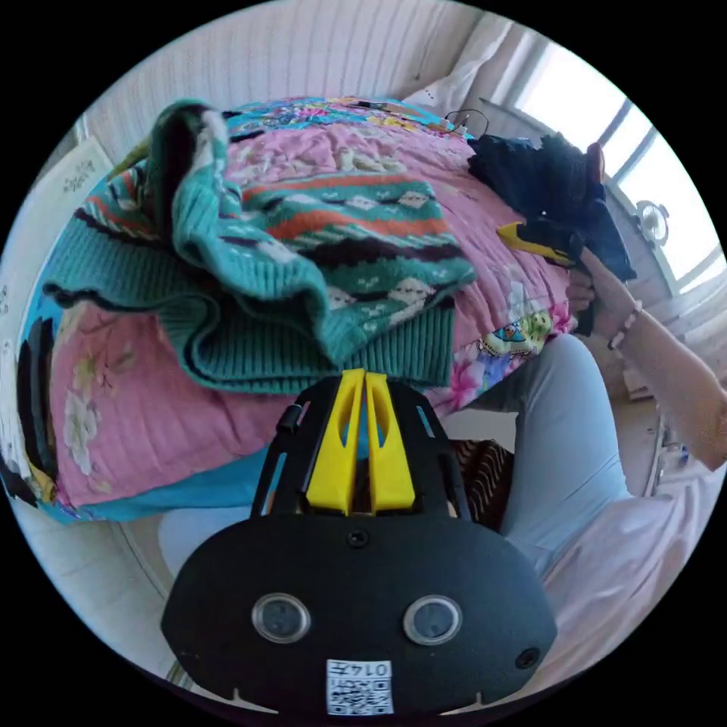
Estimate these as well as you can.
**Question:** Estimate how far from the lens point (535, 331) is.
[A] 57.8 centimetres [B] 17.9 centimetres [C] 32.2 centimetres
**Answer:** [C]

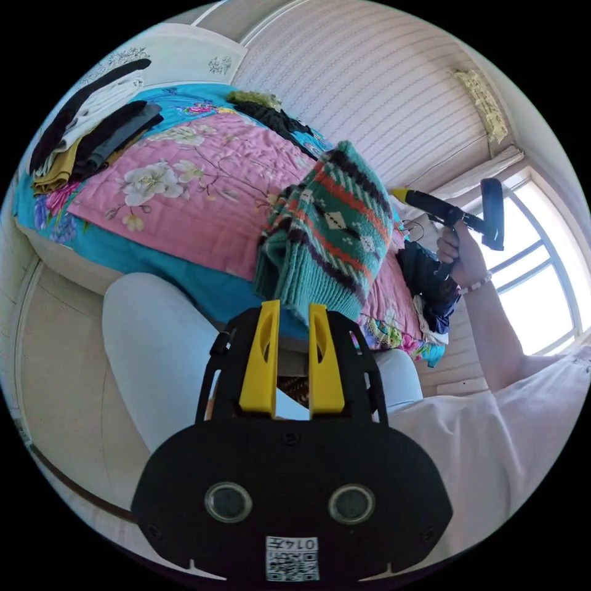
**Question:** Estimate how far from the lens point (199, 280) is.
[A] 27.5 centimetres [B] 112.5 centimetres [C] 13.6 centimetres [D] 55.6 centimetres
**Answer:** [A]

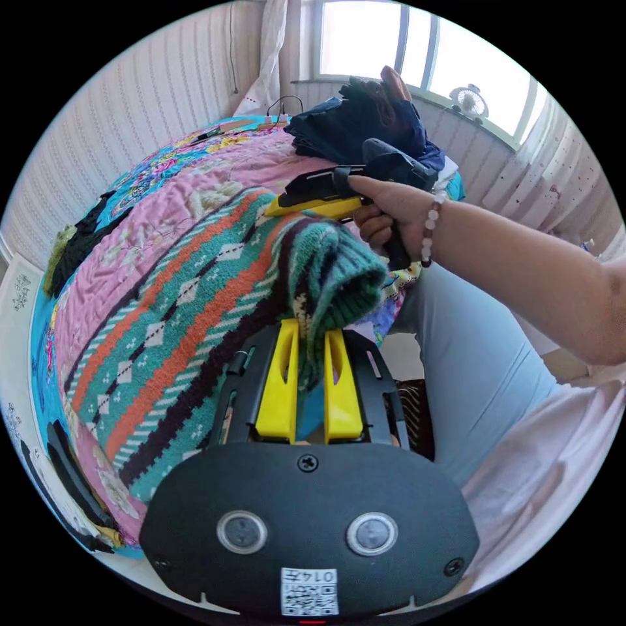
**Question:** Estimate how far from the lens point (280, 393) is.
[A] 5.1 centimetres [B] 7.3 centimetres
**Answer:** [B]

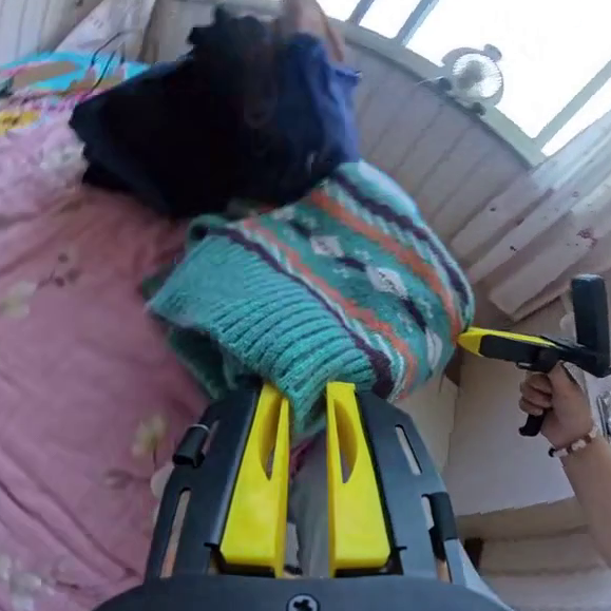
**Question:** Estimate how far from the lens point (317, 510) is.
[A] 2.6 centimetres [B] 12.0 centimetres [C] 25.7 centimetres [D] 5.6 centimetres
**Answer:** [C]

